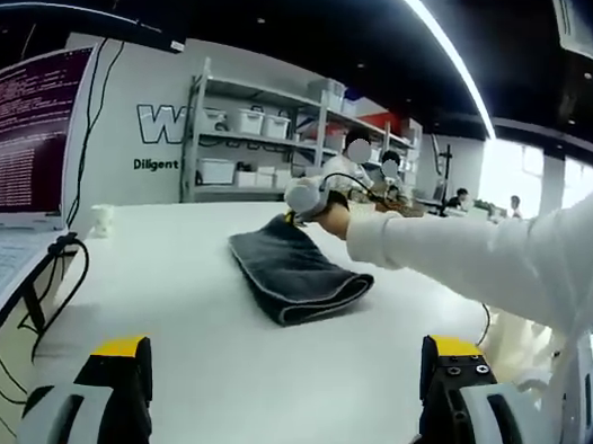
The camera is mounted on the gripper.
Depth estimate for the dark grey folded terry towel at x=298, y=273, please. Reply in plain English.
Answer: The depth of the dark grey folded terry towel at x=298, y=273 is 15.6 in.
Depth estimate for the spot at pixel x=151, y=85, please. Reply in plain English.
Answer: The depth of the spot at pixel x=151, y=85 is 78.9 in.
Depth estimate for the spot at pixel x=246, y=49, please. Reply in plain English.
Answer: The depth of the spot at pixel x=246, y=49 is 100.6 in.
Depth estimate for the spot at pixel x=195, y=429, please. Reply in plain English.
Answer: The depth of the spot at pixel x=195, y=429 is 5.1 in.
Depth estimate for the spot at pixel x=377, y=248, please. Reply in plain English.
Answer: The depth of the spot at pixel x=377, y=248 is 15.9 in.
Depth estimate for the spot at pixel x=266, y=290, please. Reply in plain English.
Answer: The depth of the spot at pixel x=266, y=290 is 13.2 in.
